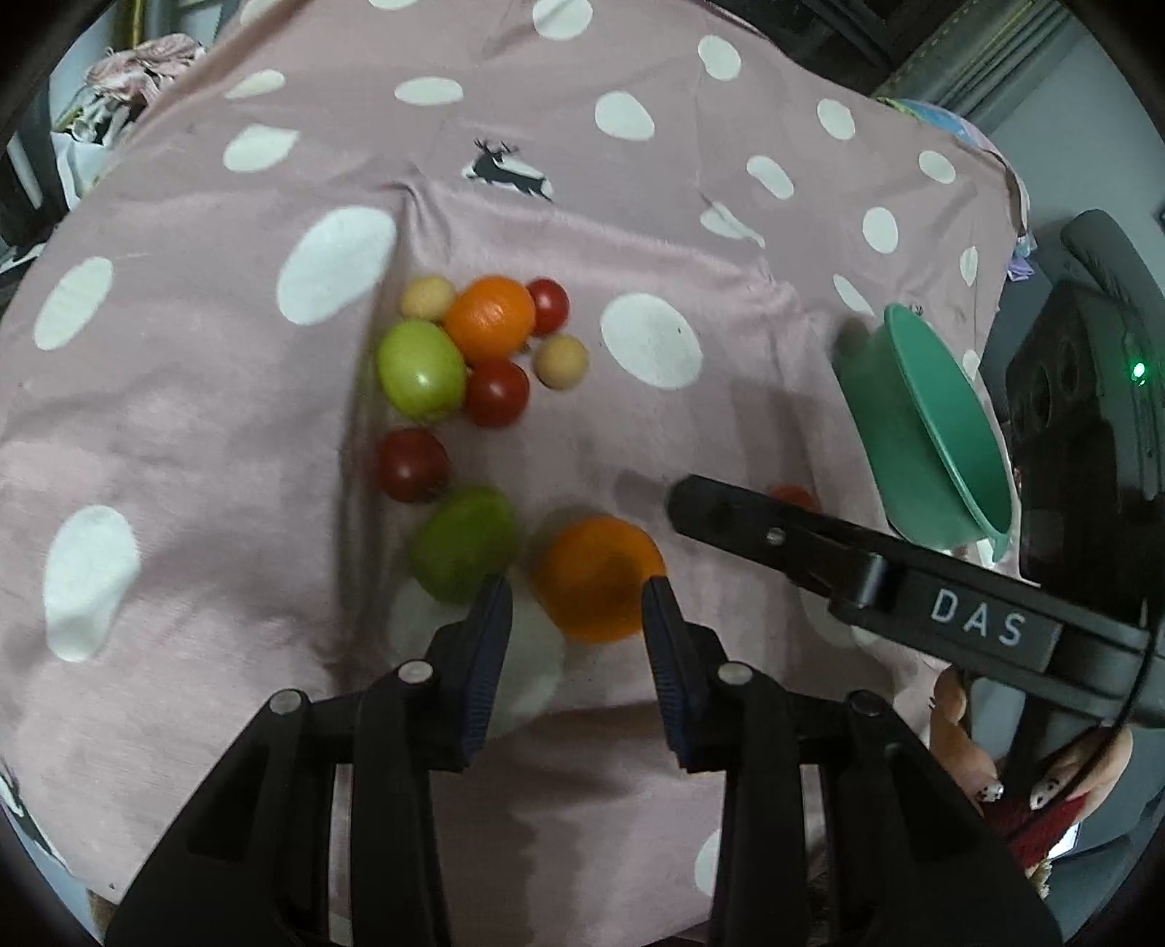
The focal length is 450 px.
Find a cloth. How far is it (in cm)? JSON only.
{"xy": [218, 407], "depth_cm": 14.0}
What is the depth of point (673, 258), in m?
0.258
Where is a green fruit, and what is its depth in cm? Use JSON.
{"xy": [466, 543], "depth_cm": 13.9}
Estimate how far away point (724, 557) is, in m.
0.206
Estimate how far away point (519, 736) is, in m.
0.135
